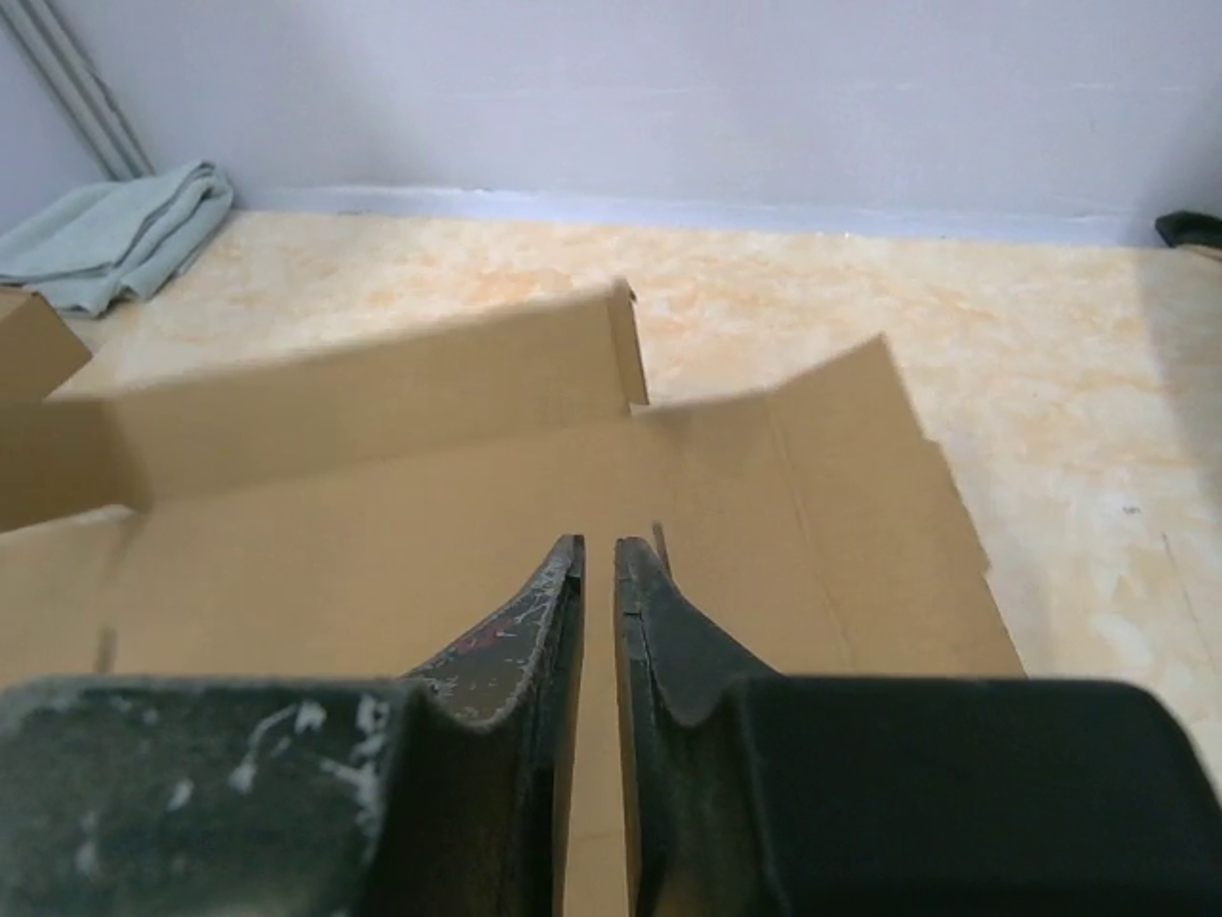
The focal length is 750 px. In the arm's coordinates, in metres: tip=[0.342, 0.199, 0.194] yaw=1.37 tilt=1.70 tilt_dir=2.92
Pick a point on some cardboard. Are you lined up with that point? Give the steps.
Cardboard: pixel (382, 537)
Where the gripper would land, going straight down: (681, 877)
Error right in the picture ≈ -0.131 m
Error up in the picture ≈ 0.150 m
Picture right, in the arm's axes = (cos(yaw), sin(yaw)) = (cos(1.37), sin(1.37)) = (0.199, 0.980)
Picture up, in the arm's axes = (-sin(yaw), cos(yaw)) = (-0.980, 0.199)
Move = error right × picture right + error up × picture up = -0.131 × (0.199, 0.980) + 0.150 × (-0.980, 0.199) = (-0.173, -0.099) m
New position = tip + move = (0.342, 0.199) + (-0.173, -0.099) = (0.169, 0.100) m
Distance to move = √((-0.173)² + (-0.099)²) = 0.199 m
Lined up (within 0.02 m)? 0.199 ≥ 0.02, so no
